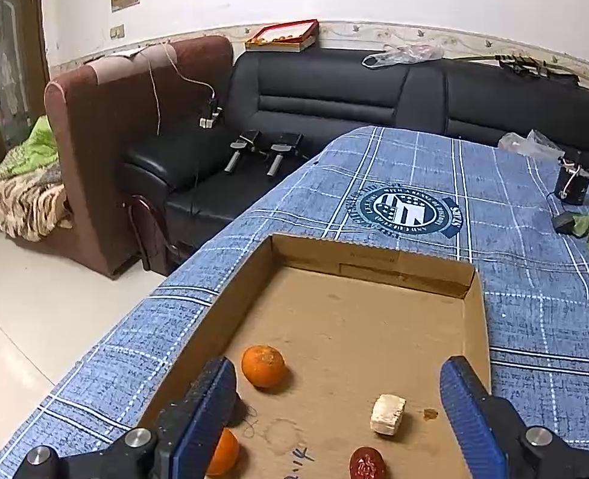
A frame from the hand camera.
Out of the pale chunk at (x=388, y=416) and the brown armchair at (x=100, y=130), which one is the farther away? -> the brown armchair
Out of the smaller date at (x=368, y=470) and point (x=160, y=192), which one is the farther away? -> point (x=160, y=192)
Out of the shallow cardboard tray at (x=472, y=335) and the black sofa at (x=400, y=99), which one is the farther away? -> the black sofa
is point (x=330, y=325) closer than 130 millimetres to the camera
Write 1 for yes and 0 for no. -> 0
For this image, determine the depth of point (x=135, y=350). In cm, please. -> 28.4 centimetres
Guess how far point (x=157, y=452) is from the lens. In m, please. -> 0.076 metres
